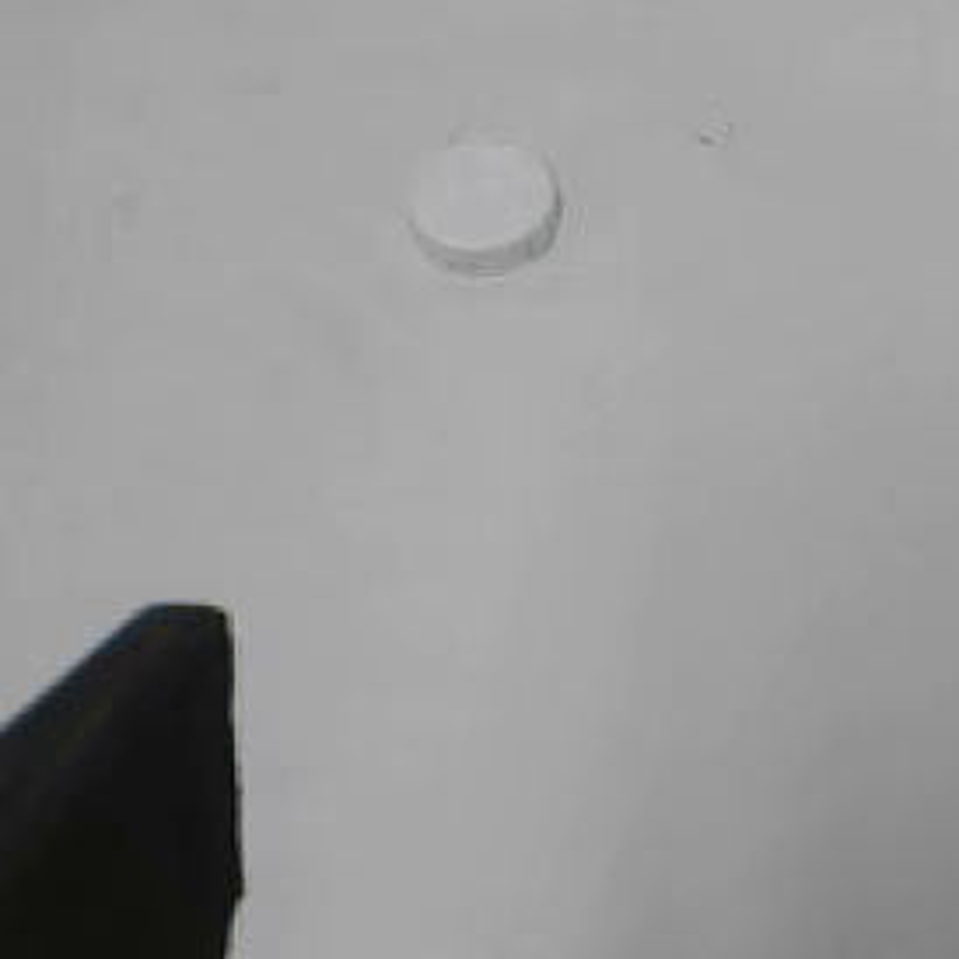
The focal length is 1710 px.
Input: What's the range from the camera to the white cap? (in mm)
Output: 456 mm
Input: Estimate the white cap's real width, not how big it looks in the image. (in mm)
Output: 39 mm
